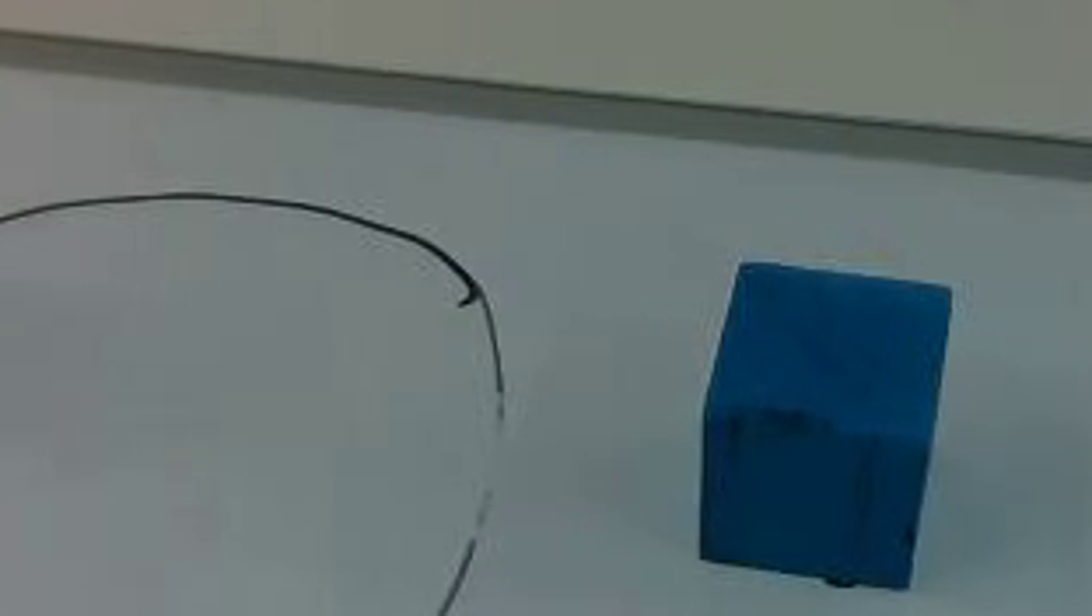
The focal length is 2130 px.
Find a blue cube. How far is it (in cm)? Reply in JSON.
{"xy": [824, 421], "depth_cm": 45.6}
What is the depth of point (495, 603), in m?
0.489
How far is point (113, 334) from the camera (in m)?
0.549
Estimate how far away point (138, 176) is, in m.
0.591
